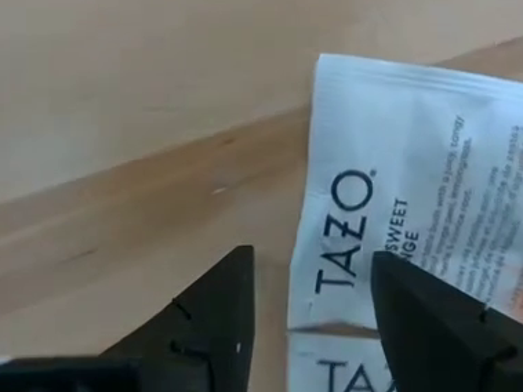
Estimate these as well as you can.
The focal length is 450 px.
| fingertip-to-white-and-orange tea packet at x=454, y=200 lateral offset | Right 3 cm |
